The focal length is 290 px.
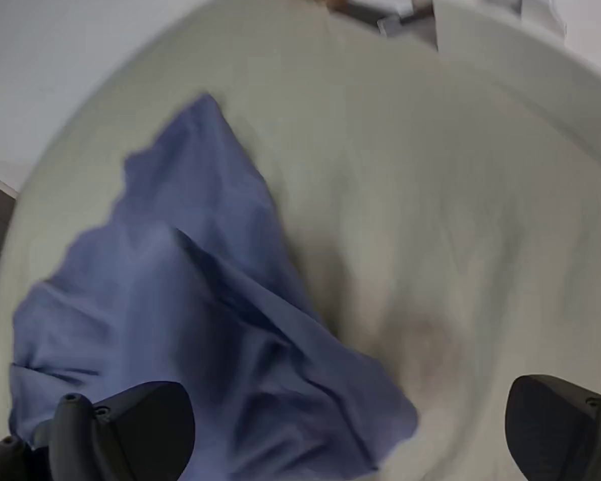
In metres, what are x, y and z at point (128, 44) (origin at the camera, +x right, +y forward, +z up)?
(-0.633, 0.753, 0.679)

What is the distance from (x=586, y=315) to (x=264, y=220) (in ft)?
0.750

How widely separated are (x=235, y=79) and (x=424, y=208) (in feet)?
0.965

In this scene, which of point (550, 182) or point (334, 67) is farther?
point (334, 67)

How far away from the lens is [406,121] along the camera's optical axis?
204mm

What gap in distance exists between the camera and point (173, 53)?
52.1cm

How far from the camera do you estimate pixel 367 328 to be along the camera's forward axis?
0.522ft

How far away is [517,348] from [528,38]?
21.7cm

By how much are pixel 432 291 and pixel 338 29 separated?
33.9 centimetres

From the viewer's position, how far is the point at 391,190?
0.187 meters

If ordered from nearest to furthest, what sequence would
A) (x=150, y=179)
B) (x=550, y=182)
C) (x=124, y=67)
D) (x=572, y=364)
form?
(x=572, y=364) < (x=550, y=182) < (x=150, y=179) < (x=124, y=67)

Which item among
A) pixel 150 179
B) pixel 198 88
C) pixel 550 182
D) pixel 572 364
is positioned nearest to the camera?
pixel 572 364

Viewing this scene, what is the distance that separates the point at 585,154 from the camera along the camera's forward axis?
0.134m

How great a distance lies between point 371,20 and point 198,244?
0.323m

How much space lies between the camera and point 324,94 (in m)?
0.252

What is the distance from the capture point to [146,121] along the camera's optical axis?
39.4 cm

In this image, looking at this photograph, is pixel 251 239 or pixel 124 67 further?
pixel 124 67

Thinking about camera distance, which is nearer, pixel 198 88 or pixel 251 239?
pixel 251 239

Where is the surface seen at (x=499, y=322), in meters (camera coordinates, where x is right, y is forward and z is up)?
(0.110, 0.129, -0.046)

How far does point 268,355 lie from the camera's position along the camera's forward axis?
0.169 m

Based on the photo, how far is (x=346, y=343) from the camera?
0.527 ft

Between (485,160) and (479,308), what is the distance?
0.342 feet

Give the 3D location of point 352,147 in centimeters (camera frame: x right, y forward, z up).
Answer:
(3.9, 21.3, 7.3)
